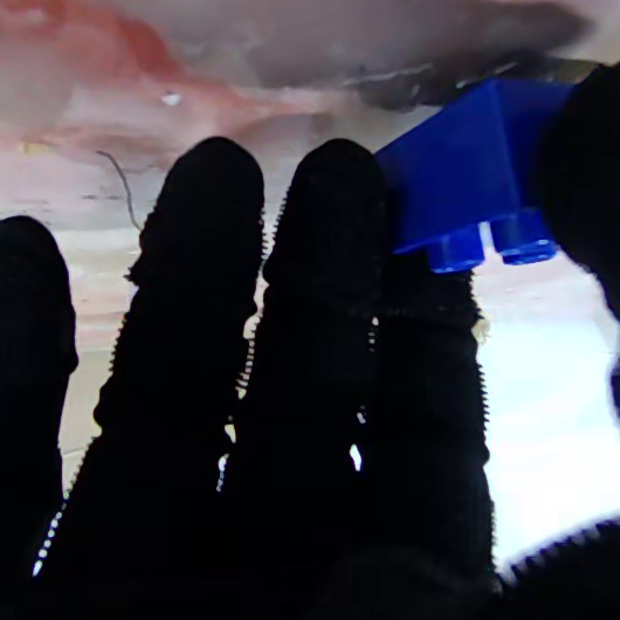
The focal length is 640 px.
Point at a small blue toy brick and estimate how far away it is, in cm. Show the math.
Location: (456, 165)
Edges: (474, 89), (474, 266)
Apparent size = 266 - 89 = 177 px
Actual size ~ 2.9 cm
Depth = focal length * actual size / apparent size = 640 * 2.9 / 177 = 10.5 cm
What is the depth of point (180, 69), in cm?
9.5
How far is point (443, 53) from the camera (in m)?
0.096
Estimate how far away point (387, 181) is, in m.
0.116
